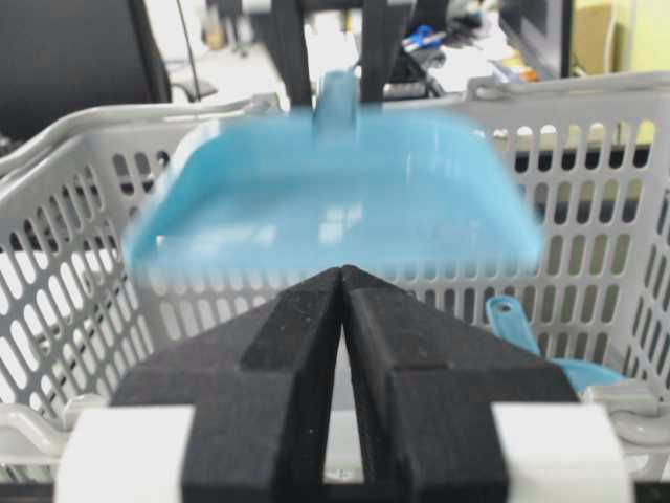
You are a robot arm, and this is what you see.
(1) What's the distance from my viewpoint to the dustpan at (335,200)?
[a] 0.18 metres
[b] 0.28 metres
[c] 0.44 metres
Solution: [b] 0.28 metres
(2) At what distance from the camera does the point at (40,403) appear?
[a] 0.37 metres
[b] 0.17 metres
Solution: [a] 0.37 metres
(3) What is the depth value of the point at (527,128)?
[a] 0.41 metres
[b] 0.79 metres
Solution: [a] 0.41 metres
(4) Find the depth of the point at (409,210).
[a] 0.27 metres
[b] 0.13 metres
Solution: [a] 0.27 metres
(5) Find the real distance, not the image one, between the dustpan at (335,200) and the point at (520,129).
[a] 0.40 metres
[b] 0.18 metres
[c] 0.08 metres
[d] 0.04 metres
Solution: [b] 0.18 metres
